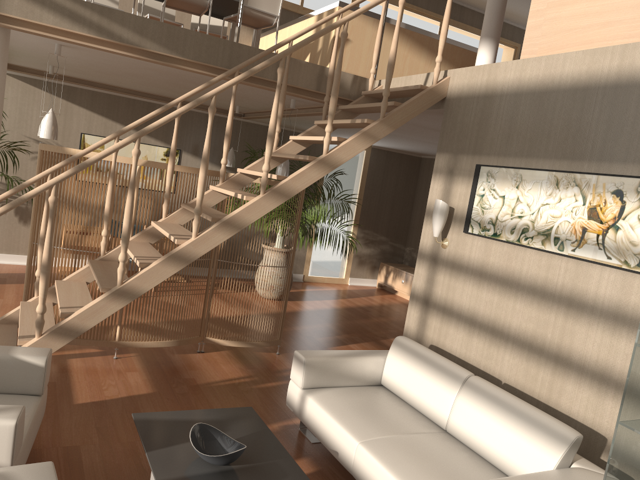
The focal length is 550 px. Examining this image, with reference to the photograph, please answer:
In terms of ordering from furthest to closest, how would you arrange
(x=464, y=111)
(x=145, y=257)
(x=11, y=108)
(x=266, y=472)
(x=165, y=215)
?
(x=11, y=108)
(x=165, y=215)
(x=464, y=111)
(x=145, y=257)
(x=266, y=472)

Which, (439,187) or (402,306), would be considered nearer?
(439,187)

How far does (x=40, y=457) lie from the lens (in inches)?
118

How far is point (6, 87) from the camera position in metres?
6.80

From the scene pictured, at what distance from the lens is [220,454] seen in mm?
2720

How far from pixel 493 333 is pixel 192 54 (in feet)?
10.1

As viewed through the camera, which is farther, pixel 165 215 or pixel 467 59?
pixel 467 59

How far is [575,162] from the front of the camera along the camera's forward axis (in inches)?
126

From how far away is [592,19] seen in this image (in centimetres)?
342

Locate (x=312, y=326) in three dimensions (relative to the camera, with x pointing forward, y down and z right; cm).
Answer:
(650, 102, -9)

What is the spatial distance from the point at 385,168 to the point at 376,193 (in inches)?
17.9

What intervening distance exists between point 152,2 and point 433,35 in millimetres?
3278

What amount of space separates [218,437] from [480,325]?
6.25 ft

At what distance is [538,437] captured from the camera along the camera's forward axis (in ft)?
8.90

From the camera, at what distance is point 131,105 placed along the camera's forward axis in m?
7.49

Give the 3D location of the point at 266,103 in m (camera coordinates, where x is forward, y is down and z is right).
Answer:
(6.46, -1.59, -0.62)

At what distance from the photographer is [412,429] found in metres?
3.16

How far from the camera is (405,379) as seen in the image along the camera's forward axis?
3598 millimetres

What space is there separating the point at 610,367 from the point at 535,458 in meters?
0.66

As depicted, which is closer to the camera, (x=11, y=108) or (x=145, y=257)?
(x=145, y=257)

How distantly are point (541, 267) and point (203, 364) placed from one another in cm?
286

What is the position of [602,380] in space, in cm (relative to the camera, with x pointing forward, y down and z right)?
(294, 75, 150)

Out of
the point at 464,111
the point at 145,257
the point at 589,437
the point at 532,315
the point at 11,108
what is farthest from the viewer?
the point at 11,108
